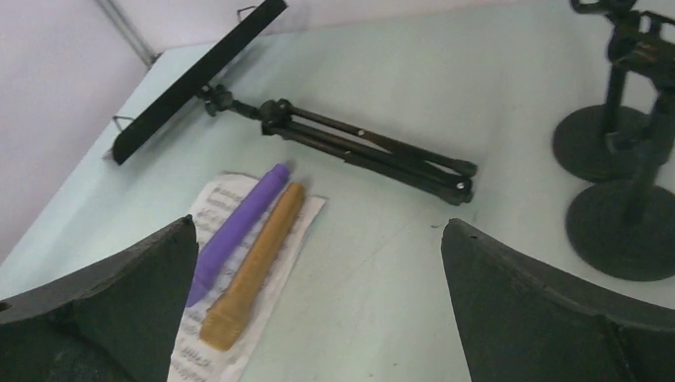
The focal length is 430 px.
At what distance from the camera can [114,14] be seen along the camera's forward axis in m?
0.967

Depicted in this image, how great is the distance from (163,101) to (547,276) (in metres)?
0.659

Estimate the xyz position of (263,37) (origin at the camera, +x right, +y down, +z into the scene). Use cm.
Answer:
(-16.3, -34.0, 92.1)

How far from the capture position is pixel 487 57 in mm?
656

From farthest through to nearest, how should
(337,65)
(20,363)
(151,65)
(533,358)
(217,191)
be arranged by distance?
(151,65)
(337,65)
(217,191)
(533,358)
(20,363)

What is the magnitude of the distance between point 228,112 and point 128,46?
44.9cm

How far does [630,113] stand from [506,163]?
0.147 m

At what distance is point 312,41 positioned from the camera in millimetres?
842

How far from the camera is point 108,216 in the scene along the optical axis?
717 millimetres

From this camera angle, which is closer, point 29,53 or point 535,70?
point 535,70

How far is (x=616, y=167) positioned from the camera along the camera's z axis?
468mm

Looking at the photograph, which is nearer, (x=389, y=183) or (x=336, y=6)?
(x=389, y=183)

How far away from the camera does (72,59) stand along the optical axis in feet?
2.955

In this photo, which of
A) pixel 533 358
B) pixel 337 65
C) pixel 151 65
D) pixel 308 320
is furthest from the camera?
pixel 151 65

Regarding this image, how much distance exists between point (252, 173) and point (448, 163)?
1.023ft

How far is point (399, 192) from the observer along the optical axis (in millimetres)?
557

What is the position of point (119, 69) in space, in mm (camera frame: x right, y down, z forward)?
(-534, -297, 1009)

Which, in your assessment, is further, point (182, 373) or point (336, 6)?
point (336, 6)

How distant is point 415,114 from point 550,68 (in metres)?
0.196

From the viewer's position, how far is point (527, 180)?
0.511m

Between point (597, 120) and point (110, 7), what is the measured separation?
1.011m

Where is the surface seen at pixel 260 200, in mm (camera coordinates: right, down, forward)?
(-109, 13, 592)

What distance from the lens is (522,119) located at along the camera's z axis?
0.564 m
